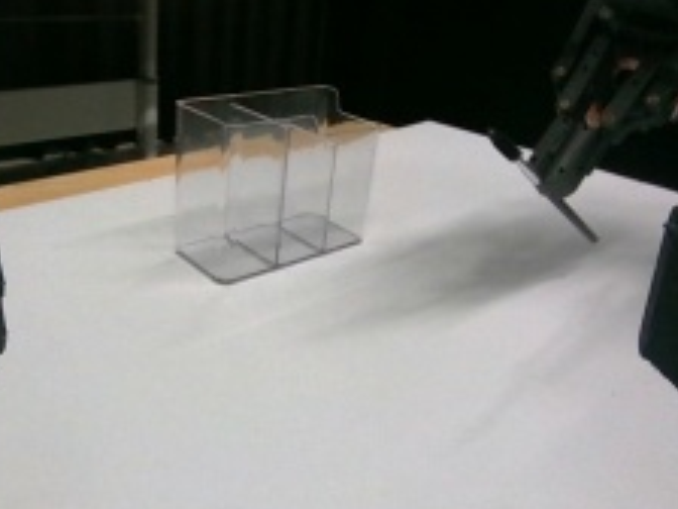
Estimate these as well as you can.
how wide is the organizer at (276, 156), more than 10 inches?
no
